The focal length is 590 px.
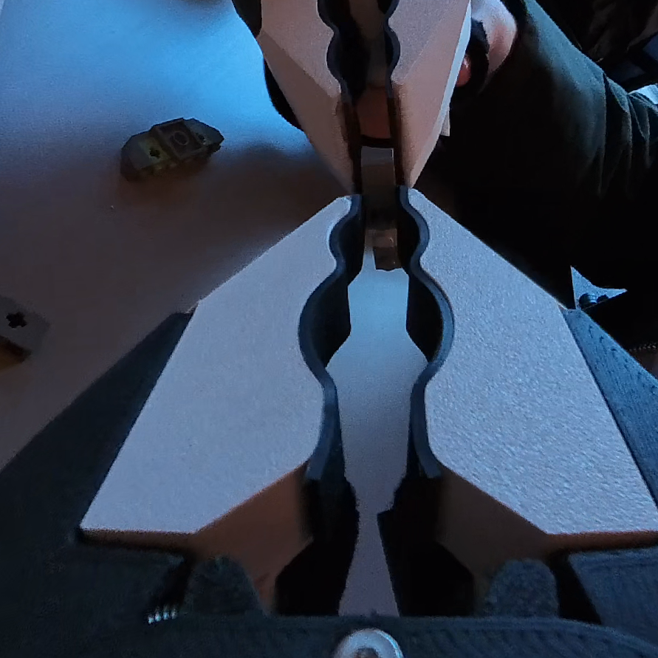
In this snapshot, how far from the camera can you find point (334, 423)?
0.08m

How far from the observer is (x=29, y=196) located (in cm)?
19.2

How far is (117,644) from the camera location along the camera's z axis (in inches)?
2.30

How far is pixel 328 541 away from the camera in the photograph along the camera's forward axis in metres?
0.21

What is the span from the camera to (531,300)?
0.311 feet

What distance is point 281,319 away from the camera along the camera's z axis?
0.10m
